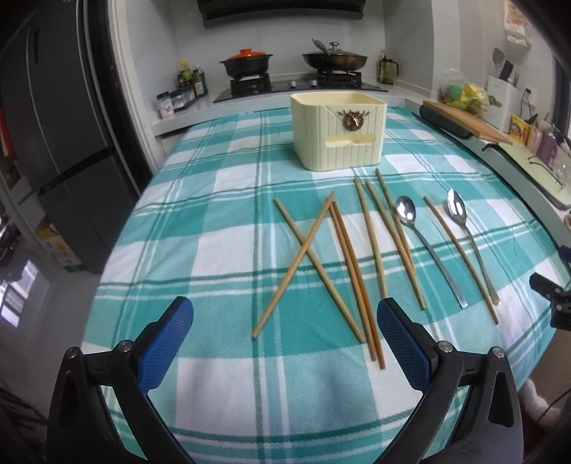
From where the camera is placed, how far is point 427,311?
7.23 inches

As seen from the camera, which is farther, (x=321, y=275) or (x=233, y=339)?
(x=321, y=275)

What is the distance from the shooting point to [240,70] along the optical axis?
2.502ft

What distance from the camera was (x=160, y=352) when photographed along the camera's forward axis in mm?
73

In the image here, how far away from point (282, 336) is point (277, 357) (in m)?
0.02

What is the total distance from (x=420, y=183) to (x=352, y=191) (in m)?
0.14

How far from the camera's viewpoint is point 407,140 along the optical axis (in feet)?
1.56

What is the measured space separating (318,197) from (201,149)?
377mm

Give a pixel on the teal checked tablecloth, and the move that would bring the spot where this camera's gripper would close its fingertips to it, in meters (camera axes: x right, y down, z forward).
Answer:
[214,221], offset (-0.100, -0.056, 0.181)

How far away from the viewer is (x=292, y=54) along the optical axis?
953 mm

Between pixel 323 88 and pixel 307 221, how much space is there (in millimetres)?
747

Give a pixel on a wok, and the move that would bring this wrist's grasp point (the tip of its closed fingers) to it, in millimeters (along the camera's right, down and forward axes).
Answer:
(334, 59), offset (217, -792, 570)

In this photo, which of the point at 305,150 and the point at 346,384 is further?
the point at 305,150

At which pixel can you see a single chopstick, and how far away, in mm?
(465, 257), 217 mm

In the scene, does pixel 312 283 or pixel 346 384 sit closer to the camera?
pixel 346 384

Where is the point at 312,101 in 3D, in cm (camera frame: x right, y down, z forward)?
(5.8, -27.5, 38.8)

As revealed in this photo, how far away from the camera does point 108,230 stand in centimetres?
90.9

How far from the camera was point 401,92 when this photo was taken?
0.77 meters

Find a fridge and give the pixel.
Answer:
(54,143)

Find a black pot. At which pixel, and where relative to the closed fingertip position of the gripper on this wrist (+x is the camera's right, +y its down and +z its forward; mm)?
(246,64), offset (-160, -782, 607)

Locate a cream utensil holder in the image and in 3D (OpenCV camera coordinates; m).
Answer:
(339, 130), at (0.092, -0.174, 0.326)

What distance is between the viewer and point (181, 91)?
729 millimetres

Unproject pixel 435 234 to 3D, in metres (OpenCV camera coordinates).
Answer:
(0.211, -0.003, 0.255)
